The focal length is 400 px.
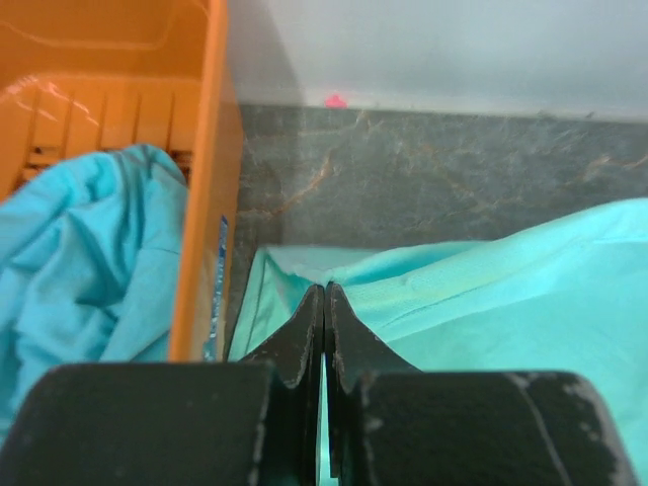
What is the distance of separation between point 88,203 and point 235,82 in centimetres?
17.5

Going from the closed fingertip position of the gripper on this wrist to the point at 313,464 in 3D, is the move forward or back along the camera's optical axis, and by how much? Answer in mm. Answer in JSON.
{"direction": "back", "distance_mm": 76}

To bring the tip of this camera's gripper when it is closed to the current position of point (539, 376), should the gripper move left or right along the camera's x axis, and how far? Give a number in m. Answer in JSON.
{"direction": "right", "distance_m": 0.019}

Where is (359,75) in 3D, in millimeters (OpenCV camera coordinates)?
(28, -161, 375)

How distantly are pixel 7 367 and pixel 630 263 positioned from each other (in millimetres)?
485

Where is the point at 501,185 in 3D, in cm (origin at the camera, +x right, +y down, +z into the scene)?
(16.6, -5.7, 38.2)

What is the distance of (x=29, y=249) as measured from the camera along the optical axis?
288mm

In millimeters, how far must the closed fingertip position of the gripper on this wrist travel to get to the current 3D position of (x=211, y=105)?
129

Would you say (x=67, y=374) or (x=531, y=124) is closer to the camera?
(x=67, y=374)

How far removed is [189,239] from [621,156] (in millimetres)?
418

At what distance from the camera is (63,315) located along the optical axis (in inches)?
10.43

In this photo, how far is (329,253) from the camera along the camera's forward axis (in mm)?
364

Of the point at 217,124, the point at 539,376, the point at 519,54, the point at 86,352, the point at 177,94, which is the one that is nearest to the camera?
the point at 539,376

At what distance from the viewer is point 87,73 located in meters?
0.368

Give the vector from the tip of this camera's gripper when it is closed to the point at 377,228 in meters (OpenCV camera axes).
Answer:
(0.046, -0.034, 0.222)

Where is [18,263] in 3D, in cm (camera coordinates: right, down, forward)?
(-22.5, 1.4, 28.3)

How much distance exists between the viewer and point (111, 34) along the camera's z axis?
326 mm

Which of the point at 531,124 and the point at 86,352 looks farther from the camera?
the point at 531,124

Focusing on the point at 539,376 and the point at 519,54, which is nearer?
the point at 539,376

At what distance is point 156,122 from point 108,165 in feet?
0.275

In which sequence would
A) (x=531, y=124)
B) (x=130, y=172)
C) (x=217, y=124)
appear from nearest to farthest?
(x=217, y=124) → (x=130, y=172) → (x=531, y=124)

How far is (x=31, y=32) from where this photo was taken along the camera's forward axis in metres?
0.327

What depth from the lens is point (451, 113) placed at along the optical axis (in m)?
0.399

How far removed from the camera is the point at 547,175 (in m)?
0.385

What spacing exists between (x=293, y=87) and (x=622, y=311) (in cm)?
36.3

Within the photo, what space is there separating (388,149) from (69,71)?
30.9 cm

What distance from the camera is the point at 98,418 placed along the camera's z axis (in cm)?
3.1
